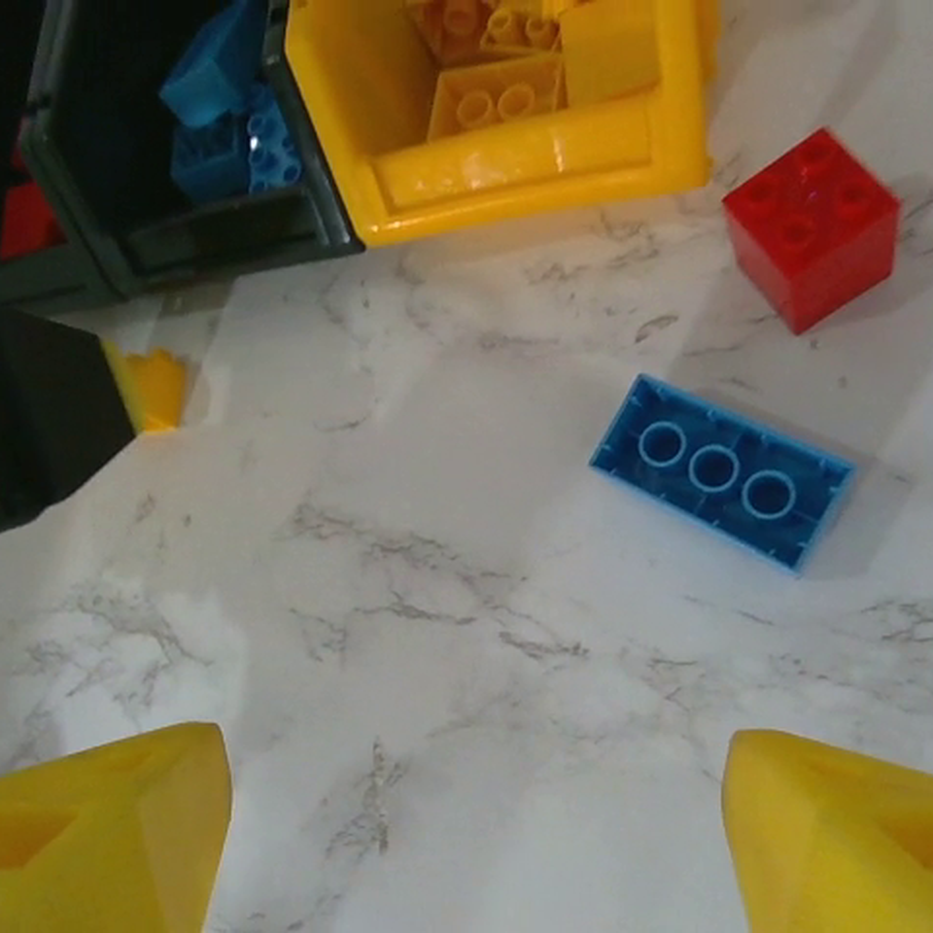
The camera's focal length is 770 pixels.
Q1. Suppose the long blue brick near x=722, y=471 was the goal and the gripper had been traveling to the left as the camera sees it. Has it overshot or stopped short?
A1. Overshot.

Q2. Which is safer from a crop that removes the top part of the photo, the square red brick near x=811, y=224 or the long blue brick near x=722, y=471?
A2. The long blue brick.

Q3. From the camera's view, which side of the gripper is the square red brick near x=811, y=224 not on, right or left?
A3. Left.

